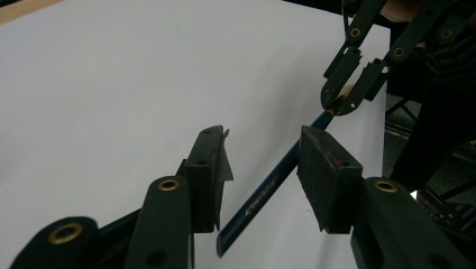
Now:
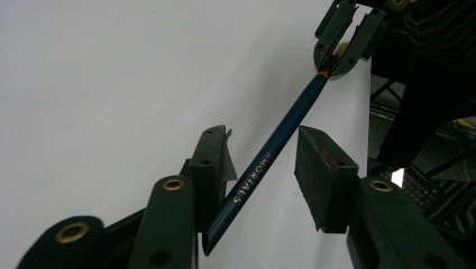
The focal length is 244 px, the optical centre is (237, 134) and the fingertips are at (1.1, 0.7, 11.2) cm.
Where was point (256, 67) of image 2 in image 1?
[273, 84]
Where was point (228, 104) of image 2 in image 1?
[243, 119]
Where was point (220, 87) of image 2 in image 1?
[236, 102]
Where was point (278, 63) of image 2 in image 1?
[295, 81]
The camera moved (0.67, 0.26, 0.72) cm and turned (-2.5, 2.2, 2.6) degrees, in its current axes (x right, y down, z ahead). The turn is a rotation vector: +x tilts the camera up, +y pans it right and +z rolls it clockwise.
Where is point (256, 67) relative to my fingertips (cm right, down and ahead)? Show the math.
In image 1: (273, 84)
Lens distortion: small
Without the rotation = (273, 84) rotated by (2.5, -2.2, -2.6) degrees = (261, 72)
Disparity in x = 261 - 256 = 5 px, too small to triangulate
Estimated depth ≈ 28.8 cm
Right of the camera = (x - centre x) × depth / focal length = (256 - 237) × 28.8 / 244 = 2.2 cm
Down from the camera = (y - centre y) × depth / focal length = (67 - 134) × 28.8 / 244 = -7.9 cm
Offset = (right, down, depth) - fingertips = (2.2, -7.9, 28.8) - (1.1, 0.7, 11.2) = (1.1, -8.6, 17.6) cm
Between the fingers? no
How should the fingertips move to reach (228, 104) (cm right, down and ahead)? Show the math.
In image 1: (243, 119)
Lens distortion: small
Without the rotation = (243, 119) rotated by (2.5, -2.2, -2.6) degrees = (233, 108)
Disparity in x = 233 - 228 = 5 px, too small to triangulate
Estimated depth ≈ 24.5 cm
Right of the camera = (x - centre x) × depth / focal length = (228 - 237) × 24.5 / 244 = -0.9 cm
Down from the camera = (y - centre y) × depth / focal length = (104 - 134) × 24.5 / 244 = -3.0 cm
Offset = (right, down, depth) - fingertips = (-0.9, -3.0, 24.5) - (1.1, 0.7, 11.2) = (-2.0, -3.7, 13.3) cm
Between the fingers? no
